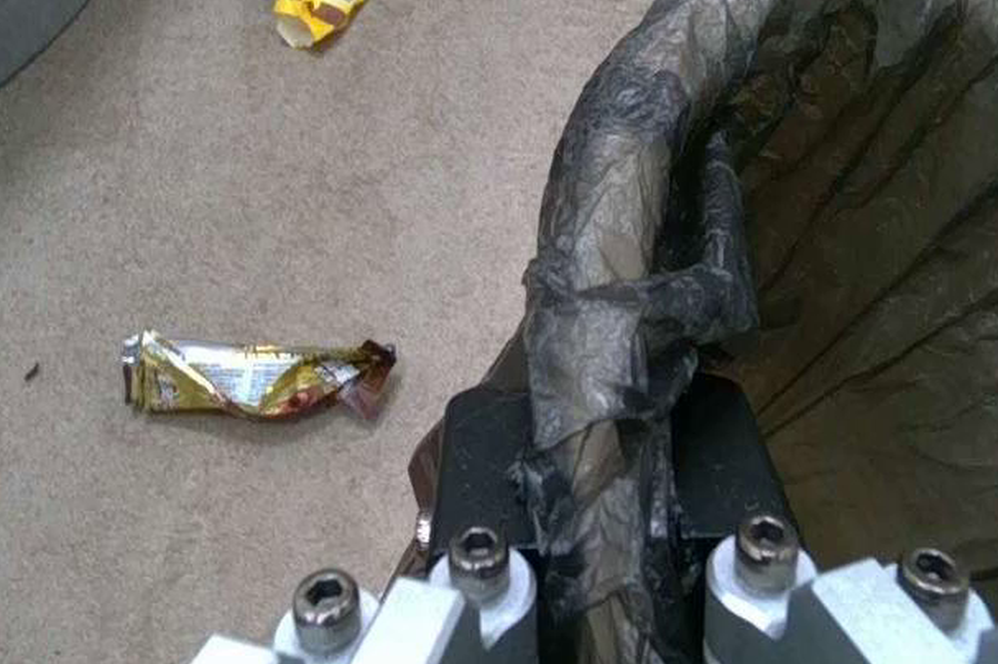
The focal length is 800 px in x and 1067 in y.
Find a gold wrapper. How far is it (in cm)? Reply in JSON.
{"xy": [173, 377], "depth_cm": 54.8}
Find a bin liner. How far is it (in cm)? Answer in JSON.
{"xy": [847, 188], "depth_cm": 20.1}
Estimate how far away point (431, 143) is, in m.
0.745
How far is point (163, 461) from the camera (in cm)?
54.5
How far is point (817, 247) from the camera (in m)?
0.212
